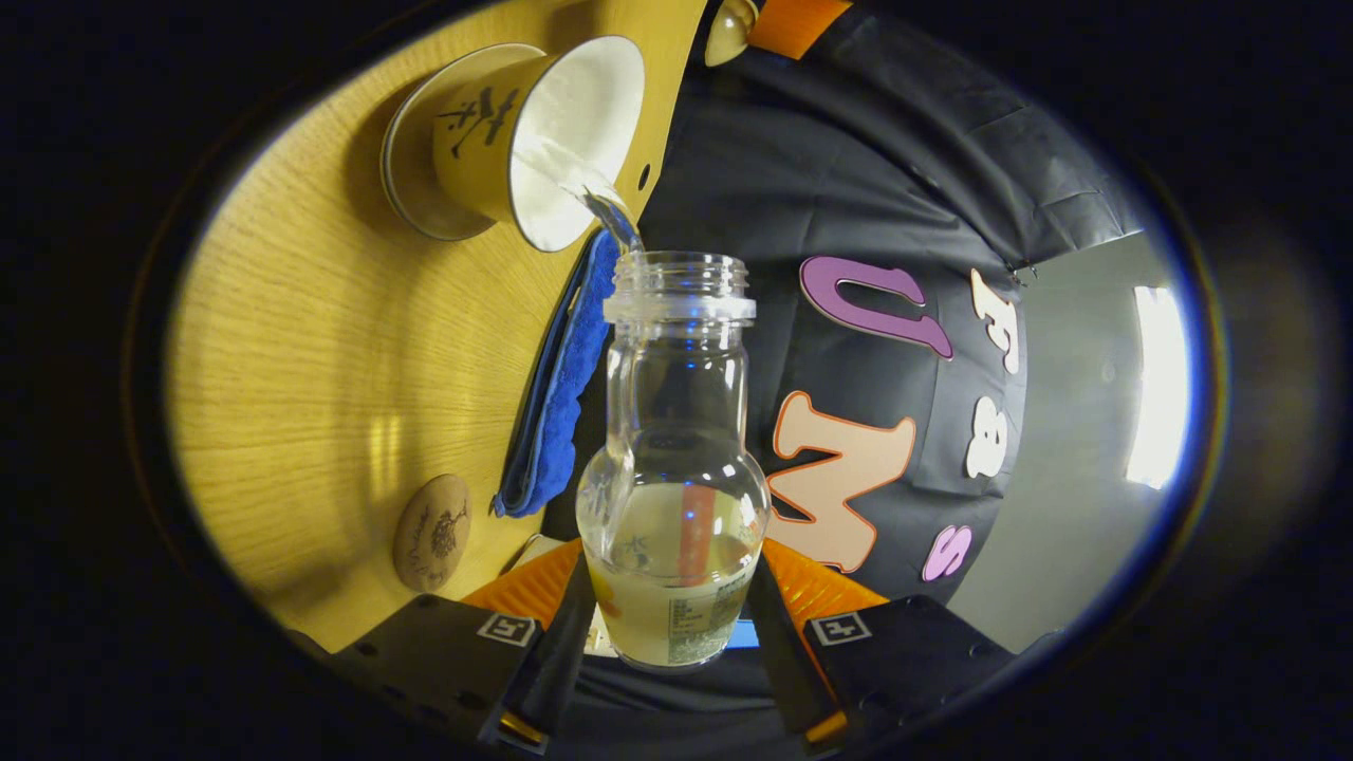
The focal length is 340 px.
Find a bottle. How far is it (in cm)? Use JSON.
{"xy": [673, 498], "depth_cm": 8.6}
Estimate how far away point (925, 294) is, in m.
0.614
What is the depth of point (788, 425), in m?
0.554
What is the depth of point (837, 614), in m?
0.065
